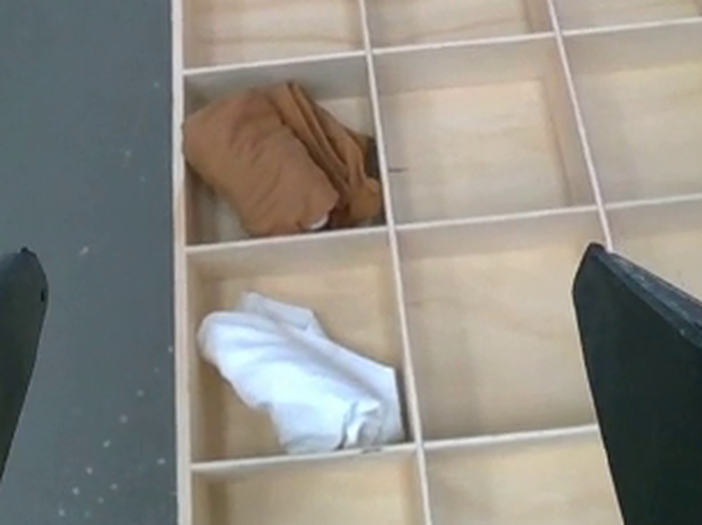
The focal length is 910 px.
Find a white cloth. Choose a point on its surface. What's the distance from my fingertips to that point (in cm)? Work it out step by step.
Where the fingertips would meet: at (308, 266), depth ≈ 14.9 cm
White cloth: at (327, 399), depth ≈ 43.2 cm
Forward = object depth - fingertip depth = 43.2 - 14.9 = 28.3 cm
Right of the fingertips ≈ 0.2 cm
Down from the fingertips ≈ 10.2 cm
Distance = √(forward² + right² + down²) = √(28.3² + 0.2² + 10.2²) = 30.1 cm
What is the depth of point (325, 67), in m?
0.53
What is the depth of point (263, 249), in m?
0.48
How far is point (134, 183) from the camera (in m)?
0.55
